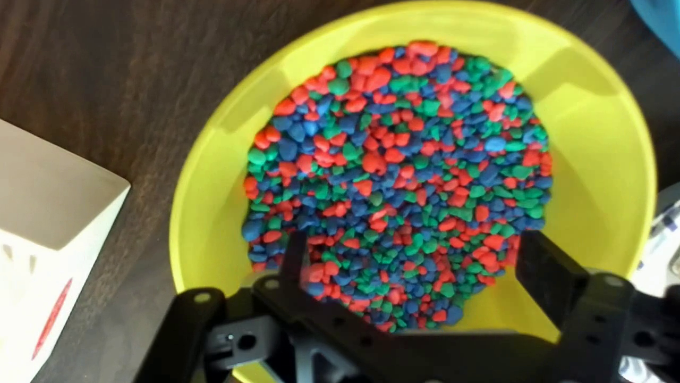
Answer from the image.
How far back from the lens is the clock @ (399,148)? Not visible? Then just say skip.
skip
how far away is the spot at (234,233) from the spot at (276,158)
4.3 cm
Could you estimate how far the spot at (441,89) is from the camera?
14.2 cm
